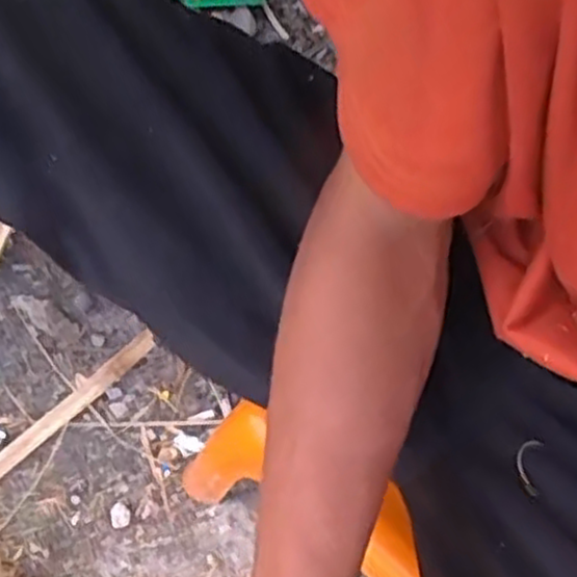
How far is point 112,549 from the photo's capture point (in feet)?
2.194

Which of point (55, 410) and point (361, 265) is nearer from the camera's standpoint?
point (361, 265)

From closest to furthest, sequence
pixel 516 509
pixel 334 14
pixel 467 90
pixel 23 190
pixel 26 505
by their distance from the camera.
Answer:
pixel 467 90, pixel 334 14, pixel 516 509, pixel 23 190, pixel 26 505

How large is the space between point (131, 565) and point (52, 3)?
18.34 inches

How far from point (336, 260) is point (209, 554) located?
1.341 ft

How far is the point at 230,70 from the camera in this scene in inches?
17.95

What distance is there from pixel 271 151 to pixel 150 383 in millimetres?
365

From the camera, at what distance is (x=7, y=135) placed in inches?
16.21

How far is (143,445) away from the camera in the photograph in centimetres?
71.8

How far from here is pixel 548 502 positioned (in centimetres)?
37.6

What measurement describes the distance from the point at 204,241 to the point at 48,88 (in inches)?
4.62

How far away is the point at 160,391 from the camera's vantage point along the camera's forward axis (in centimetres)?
75.1

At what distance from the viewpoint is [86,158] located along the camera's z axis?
0.426 metres

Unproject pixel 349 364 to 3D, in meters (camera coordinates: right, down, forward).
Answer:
(0.026, 0.033, 0.340)

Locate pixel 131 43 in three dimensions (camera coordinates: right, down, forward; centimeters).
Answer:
(-8.7, -13.5, 43.1)

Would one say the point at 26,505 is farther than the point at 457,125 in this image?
Yes

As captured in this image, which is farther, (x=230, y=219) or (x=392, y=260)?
(x=230, y=219)

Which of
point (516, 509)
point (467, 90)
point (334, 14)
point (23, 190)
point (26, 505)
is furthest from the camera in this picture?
point (26, 505)

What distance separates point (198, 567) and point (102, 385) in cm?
19.0

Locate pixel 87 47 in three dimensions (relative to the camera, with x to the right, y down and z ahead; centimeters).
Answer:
(-10.8, -12.9, 41.9)

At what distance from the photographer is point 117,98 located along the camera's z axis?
16.92 inches

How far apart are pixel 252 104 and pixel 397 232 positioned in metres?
0.153

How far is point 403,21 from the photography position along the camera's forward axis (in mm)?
289
